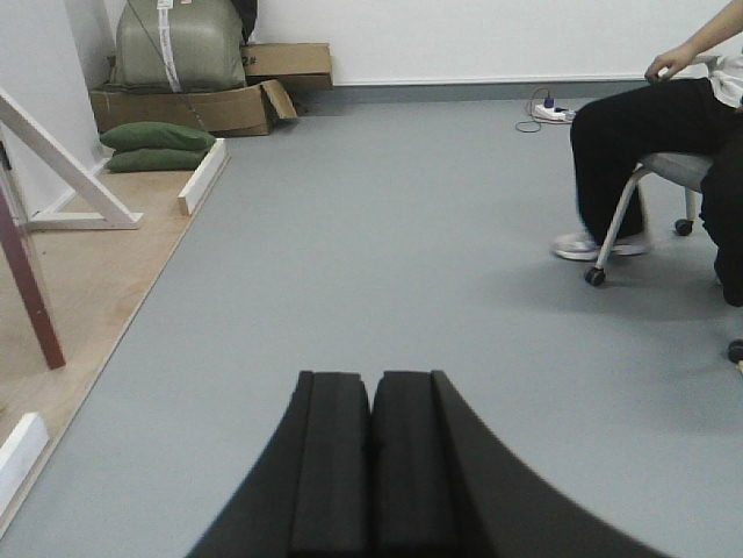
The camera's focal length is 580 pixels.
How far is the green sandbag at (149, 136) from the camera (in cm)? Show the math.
Real size: about 46.8 cm
Opposite edges: (101, 136), (211, 136)
Apparent size = 211 - 101 = 110 px
Distance from the camera = focal length * real size / apparent size = 580 * 46.8 / 110 = 246.8 cm
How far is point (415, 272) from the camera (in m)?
1.852
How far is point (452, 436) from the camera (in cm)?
10.4
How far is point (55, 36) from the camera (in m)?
2.286
